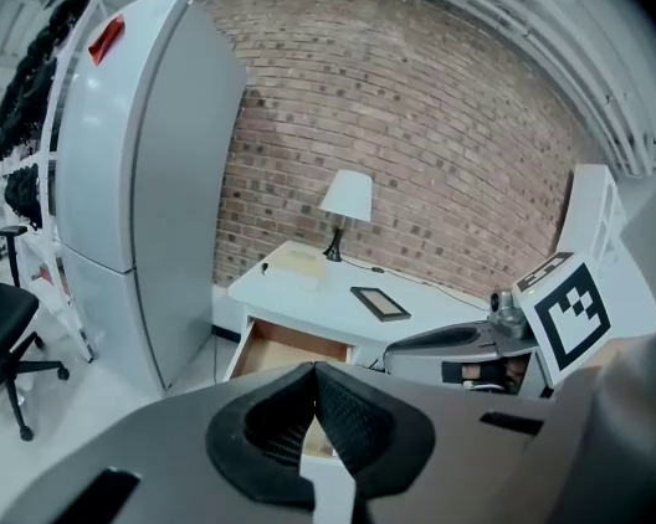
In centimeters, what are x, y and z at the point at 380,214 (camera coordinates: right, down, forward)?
(25.8, -23.3, 89.7)

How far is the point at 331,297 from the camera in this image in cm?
48.4

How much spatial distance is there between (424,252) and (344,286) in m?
0.61

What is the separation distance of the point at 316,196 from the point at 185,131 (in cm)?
59.6

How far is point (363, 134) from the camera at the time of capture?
2.578ft

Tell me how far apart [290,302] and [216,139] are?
2.420 ft

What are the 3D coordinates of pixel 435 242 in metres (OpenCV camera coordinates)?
(0.569, -0.106, 0.937)

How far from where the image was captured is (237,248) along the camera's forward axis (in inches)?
37.25

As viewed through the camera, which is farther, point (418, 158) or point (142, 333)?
point (418, 158)

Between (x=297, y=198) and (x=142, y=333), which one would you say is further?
(x=297, y=198)

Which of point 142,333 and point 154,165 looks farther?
point 142,333

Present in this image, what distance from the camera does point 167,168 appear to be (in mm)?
427

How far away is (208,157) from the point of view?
2.014 ft

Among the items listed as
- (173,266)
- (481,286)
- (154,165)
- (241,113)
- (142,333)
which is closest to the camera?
(154,165)

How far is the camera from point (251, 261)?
967 mm

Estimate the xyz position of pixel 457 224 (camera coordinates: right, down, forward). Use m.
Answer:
(0.694, -0.208, 0.907)

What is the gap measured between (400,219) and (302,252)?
56.0 centimetres

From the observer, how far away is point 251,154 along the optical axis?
80.4 cm

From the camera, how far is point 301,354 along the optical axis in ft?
1.78

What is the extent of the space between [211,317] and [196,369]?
33.4 centimetres

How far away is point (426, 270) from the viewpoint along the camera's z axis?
3.223ft

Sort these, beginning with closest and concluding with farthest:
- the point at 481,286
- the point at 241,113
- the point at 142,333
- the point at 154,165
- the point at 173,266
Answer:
the point at 154,165
the point at 142,333
the point at 173,266
the point at 241,113
the point at 481,286

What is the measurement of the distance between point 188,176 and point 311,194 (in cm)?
53.0
